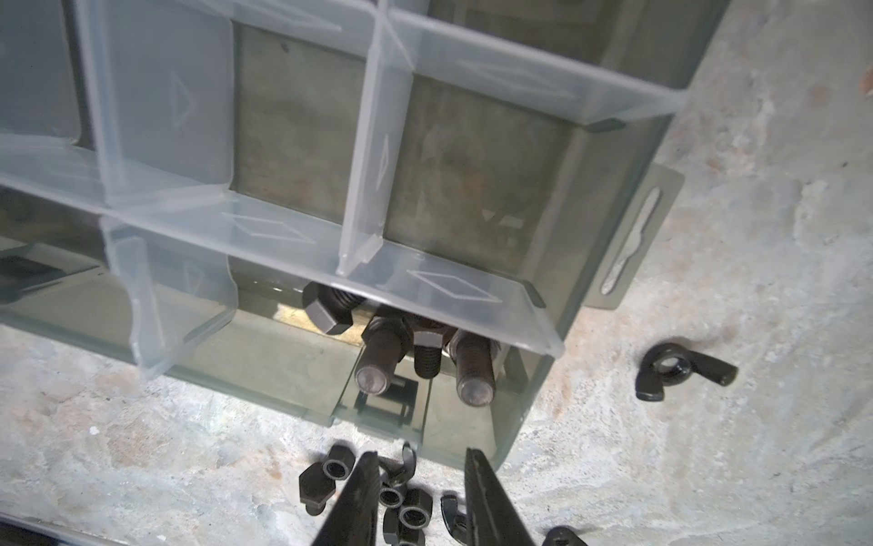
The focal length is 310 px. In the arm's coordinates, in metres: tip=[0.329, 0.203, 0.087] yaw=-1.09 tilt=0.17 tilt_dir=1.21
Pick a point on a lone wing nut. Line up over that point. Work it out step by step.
Lone wing nut: pixel (680, 371)
Where the gripper would land: (439, 364)
Error right in the image ≈ 0.117 m
Error up in the image ≈ -0.005 m
Image right, in the arm's axes = (cos(yaw), sin(yaw)) = (cos(-1.09), sin(-1.09)) = (0.462, -0.887)
Image up, in the arm's axes = (-sin(yaw), cos(yaw)) = (0.887, 0.462)
Move = error right × image right + error up × image up = 0.117 × (0.462, -0.887) + (-0.005) × (0.887, 0.462) = (0.050, -0.106) m
Target = tip + move = (0.329, 0.203) + (0.050, -0.106) = (0.379, 0.097) m
Distance to move = √(0.050² + (-0.106)²) = 0.117 m
Lined up already (within 0.02 m)? 0.117 ≥ 0.02, so no
